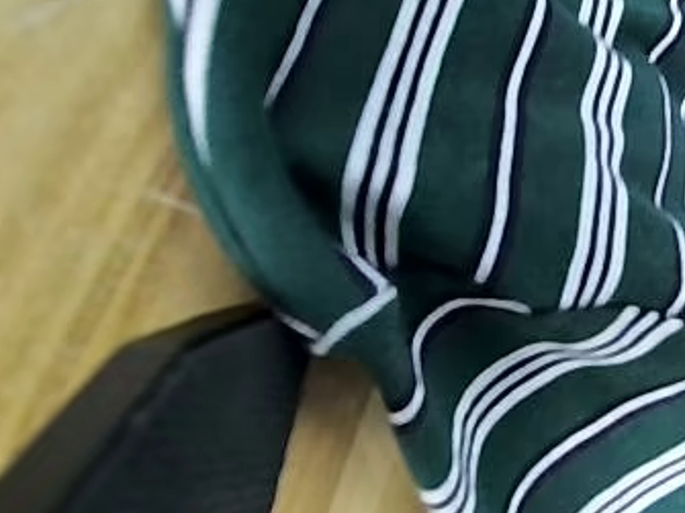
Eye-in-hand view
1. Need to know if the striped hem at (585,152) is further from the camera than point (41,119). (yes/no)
yes
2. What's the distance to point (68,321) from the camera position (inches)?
about 3.2 inches
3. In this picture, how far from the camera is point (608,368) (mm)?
about 112 millimetres
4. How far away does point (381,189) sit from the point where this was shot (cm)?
about 9.3 centimetres
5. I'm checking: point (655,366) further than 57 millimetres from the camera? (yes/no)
yes
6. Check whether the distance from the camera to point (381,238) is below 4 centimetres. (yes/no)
no
